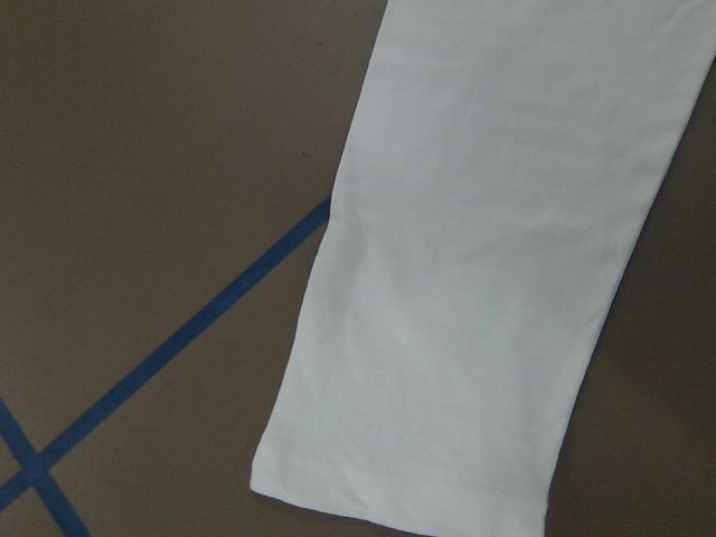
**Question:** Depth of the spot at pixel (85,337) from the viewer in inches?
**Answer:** Around 10in.

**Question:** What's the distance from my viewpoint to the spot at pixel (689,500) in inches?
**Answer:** Around 9in.

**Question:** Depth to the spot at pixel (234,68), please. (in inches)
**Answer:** Around 12in.

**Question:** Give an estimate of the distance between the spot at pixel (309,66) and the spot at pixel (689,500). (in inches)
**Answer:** Around 11in.

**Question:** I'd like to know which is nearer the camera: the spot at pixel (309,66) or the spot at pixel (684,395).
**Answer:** The spot at pixel (684,395).

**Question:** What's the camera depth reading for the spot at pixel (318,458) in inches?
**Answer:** Around 9in.

